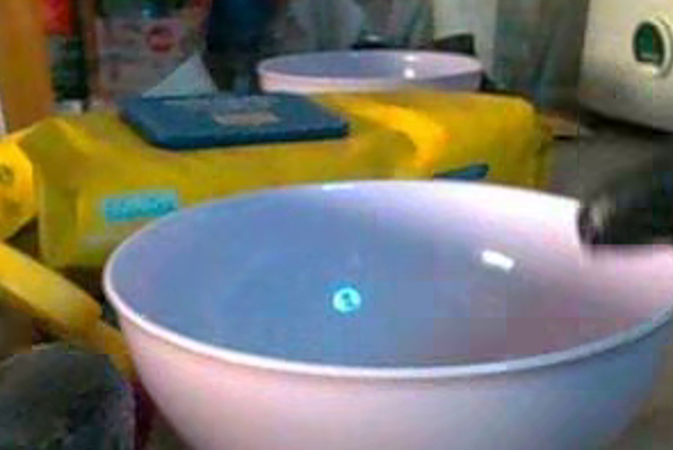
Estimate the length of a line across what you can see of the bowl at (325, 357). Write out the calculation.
Actual size ~ 11.2 cm
Opposite edges: (133, 357), (660, 357)
Size in the image = 660 - 133 = 527 px
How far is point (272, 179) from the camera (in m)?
0.362
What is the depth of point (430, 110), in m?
0.424
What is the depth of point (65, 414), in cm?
8.2
